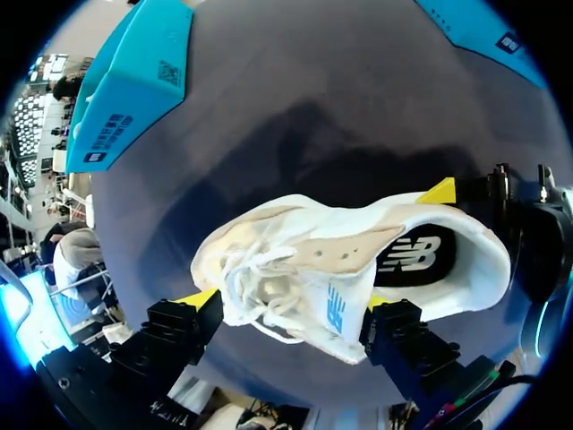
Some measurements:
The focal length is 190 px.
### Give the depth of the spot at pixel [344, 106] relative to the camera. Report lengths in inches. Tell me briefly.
The depth of the spot at pixel [344, 106] is 6.4 in.

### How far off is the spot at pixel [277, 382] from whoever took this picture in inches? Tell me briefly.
Measured from the camera, the spot at pixel [277, 382] is 10.4 in away.

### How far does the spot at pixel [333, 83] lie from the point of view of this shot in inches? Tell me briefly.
The spot at pixel [333, 83] lies at roughly 6.3 in from the camera.

